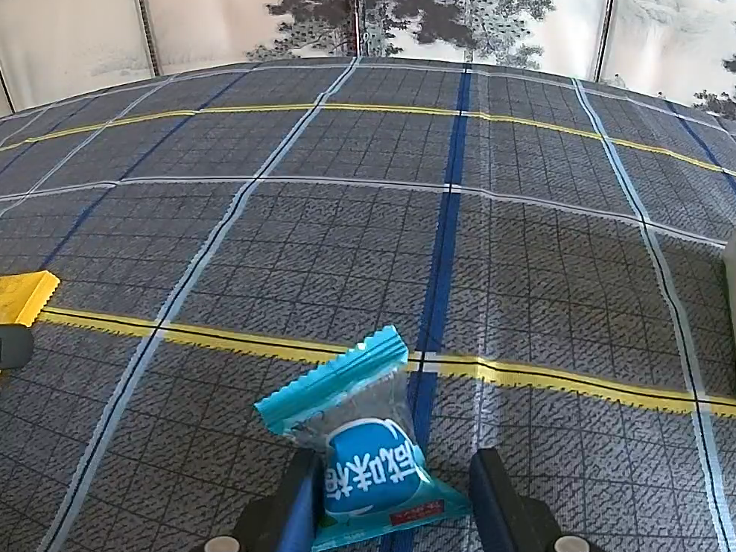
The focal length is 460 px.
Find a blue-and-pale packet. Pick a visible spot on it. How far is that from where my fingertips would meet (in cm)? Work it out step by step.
Where the fingertips would meet: pixel (396, 465), depth ≈ 12.9 cm
Blue-and-pale packet: pixel (349, 410), depth ≈ 11.5 cm
Forward = object depth − fingertip depth = 11.5 − 12.9 = -1.4 cm
Right of the fingertips ≈ -1.2 cm
Down from the fingertips ≈ -1.9 cm
Distance = √(forward² + right² + down²) = √((-1.4)² + (-1.2)² + (-1.9)²) = 2.6 cm
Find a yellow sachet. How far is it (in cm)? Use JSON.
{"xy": [10, 299], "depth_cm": 15.7}
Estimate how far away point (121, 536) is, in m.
0.110
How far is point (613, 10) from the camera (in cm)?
64.4
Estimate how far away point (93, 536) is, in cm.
10.9
